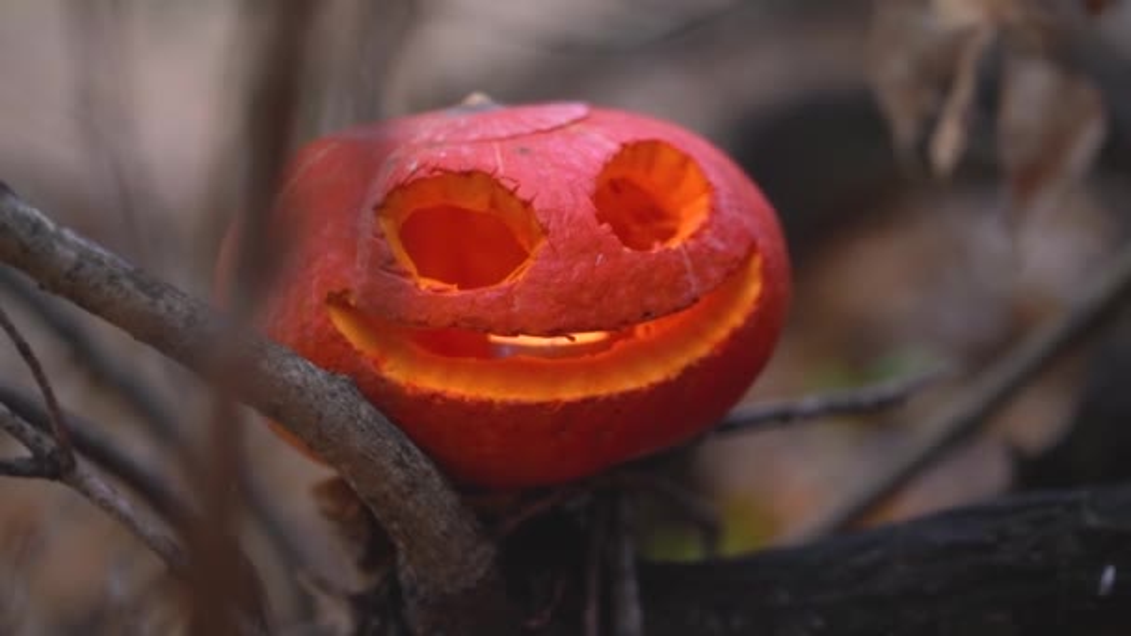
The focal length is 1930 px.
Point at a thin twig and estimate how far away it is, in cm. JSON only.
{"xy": [830, 402], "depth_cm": 78.6}
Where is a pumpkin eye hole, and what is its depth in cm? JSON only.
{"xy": [460, 231], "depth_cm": 66.8}
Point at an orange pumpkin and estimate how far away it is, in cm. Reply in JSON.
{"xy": [529, 281], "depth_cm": 59.6}
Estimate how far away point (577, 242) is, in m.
0.604
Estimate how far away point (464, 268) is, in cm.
67.4
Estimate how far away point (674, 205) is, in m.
0.668
